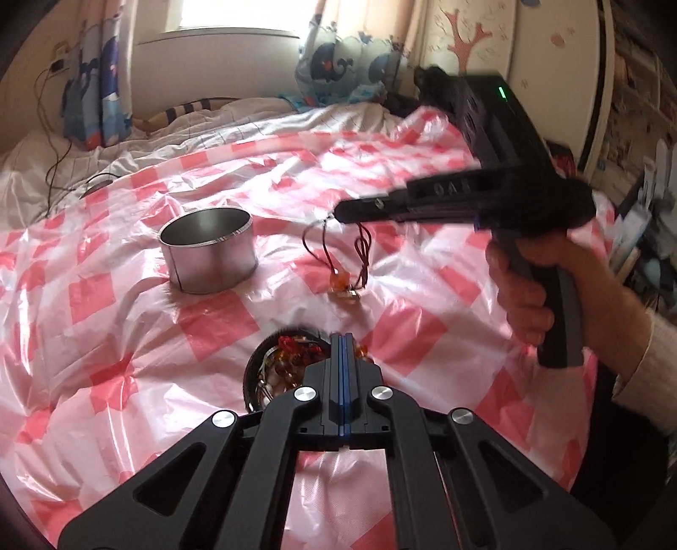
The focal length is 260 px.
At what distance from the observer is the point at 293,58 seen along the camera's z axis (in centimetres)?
87.0

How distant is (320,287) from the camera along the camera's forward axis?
0.23 meters

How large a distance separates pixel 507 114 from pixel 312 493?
0.24 m

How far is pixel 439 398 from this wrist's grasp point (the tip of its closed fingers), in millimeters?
86

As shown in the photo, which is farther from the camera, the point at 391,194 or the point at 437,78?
the point at 437,78

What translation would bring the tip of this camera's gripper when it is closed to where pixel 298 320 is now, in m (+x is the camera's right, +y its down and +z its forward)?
(-0.030, 0.001, 0.076)

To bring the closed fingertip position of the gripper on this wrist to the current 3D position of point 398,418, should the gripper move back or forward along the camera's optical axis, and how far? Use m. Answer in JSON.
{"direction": "back", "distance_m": 0.065}

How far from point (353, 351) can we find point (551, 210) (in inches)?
4.88

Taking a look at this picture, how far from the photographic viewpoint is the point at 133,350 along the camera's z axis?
164mm

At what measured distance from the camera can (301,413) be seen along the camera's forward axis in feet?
0.24

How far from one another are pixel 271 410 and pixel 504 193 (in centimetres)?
13.5

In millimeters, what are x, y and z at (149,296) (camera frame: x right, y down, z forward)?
(-177, 19, 202)

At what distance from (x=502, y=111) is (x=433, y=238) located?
0.808ft

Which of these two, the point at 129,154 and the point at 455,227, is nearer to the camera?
the point at 455,227

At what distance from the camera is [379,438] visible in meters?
0.07

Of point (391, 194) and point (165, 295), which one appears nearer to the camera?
point (391, 194)

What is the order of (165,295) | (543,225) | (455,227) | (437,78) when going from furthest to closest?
(437,78) > (455,227) > (165,295) > (543,225)

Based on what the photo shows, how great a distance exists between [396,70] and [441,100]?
0.63 metres

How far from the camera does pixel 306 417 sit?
0.07 metres

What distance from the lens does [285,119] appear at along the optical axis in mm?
684

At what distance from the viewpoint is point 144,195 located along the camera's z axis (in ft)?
1.08

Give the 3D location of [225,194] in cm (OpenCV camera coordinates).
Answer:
(-17.3, -12.7, 36.8)

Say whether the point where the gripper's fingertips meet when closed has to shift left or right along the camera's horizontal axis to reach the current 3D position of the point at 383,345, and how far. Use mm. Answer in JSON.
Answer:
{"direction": "right", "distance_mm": 37}

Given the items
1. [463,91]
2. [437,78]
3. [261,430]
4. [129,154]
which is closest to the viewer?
[261,430]

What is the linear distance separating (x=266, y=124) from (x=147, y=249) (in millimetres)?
578

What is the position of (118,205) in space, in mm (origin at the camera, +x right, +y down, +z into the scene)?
(-364, -117, 311)

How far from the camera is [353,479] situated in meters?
0.11
